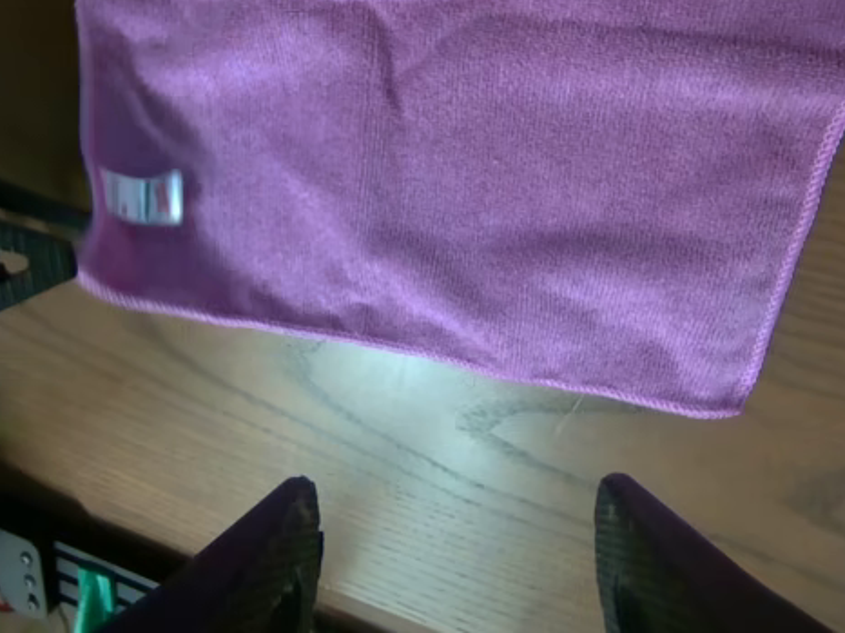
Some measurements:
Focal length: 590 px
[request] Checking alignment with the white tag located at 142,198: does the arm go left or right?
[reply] left
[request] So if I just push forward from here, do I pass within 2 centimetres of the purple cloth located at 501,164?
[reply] no
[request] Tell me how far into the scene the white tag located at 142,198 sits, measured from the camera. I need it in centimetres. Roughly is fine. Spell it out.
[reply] twenty-seven centimetres
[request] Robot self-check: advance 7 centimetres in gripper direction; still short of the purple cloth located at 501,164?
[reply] yes
